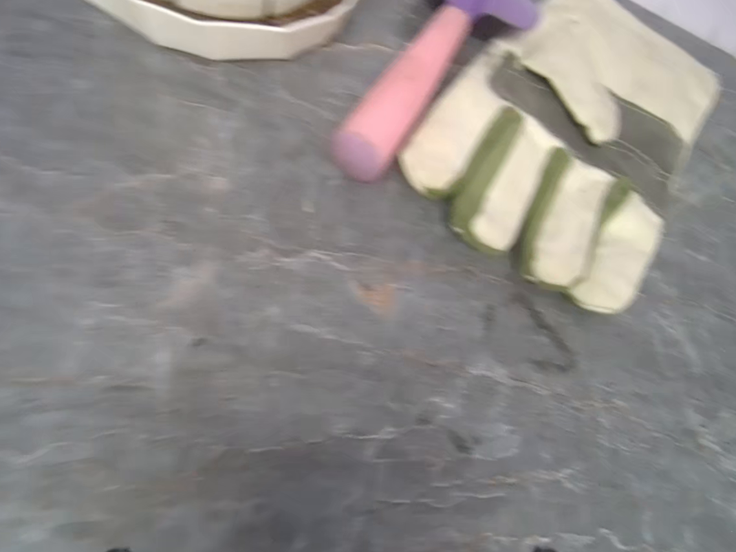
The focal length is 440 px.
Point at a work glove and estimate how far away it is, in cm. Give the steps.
Position in the image: (552, 142)
Edges: (476, 58), (661, 221)
Size in pixels = √((661 − 476)² + (221 − 58)²) = 247 px
Actual size ≈ 13.1 cm
Distance from the camera = focal length × actual size / size in pixels = 440 × 13.1 / 247 = 23.3 cm
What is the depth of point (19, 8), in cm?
19.2
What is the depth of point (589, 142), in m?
0.245
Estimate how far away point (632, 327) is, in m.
0.219
